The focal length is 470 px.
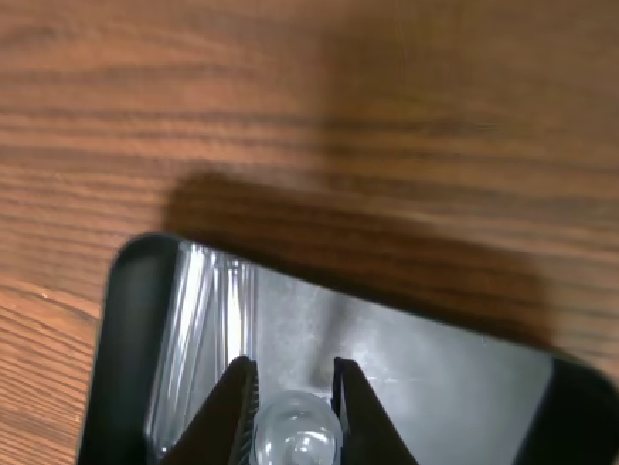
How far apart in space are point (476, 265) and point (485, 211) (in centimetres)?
2.2

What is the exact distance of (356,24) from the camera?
0.188 meters

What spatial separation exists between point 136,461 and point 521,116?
228 millimetres

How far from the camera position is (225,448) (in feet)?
0.224

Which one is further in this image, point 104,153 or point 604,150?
point 104,153

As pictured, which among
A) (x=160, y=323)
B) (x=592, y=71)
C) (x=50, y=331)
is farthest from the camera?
(x=50, y=331)

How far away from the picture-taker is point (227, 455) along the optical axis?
0.222ft

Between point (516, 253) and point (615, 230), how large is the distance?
0.122 ft

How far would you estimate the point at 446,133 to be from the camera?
0.188m

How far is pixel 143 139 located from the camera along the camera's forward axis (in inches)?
8.22

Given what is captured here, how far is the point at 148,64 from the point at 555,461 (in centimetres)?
23.5

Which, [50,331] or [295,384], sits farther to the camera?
[50,331]

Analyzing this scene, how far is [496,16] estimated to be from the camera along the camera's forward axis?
0.180m

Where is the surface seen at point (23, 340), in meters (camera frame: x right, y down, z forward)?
(-0.149, 0.056, 0.234)

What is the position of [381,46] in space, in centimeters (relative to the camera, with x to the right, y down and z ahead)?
(2.9, -7.4, 18.8)

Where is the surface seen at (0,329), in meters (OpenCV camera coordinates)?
(-0.161, 0.051, 0.235)

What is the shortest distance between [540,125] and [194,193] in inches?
5.71

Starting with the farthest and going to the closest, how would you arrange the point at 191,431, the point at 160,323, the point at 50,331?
the point at 50,331 > the point at 160,323 > the point at 191,431

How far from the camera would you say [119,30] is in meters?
0.204

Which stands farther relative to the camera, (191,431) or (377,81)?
(377,81)

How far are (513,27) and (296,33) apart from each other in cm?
8.4

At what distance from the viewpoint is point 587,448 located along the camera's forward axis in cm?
16.6

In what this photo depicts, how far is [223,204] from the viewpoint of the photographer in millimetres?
206
